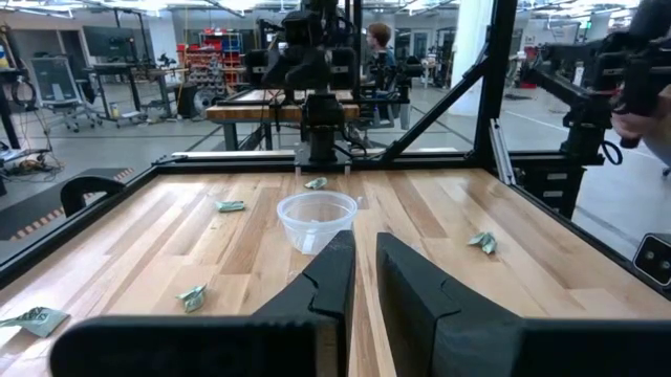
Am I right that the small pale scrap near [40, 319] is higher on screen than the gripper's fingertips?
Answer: No.
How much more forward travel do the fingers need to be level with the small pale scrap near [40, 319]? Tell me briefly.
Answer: Around 6.5 inches forward.
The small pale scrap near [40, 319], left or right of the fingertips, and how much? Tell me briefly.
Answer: 11.8 inches to the left or so.
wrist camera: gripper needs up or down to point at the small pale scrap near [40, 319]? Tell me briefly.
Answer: I'd say down.
